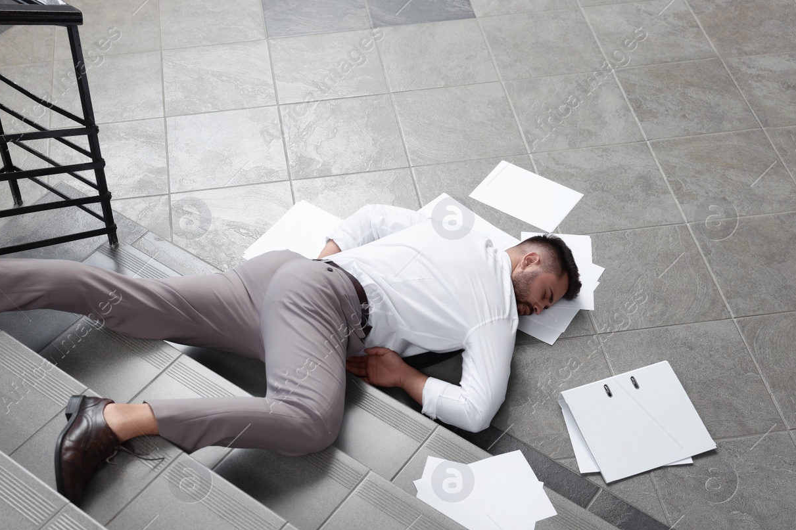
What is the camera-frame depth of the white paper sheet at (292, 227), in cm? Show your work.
Edge pixels: (246, 259), (308, 202)
Real size across the view ≈ 32.4 cm
Size in the image = √((308 − 246)² + (259 − 202)²) = 84 px
Focal length ≈ 790 px
Depth = focal length × real size ÷ size in the image = 790 × 32.4 ÷ 84 = 304.7 cm
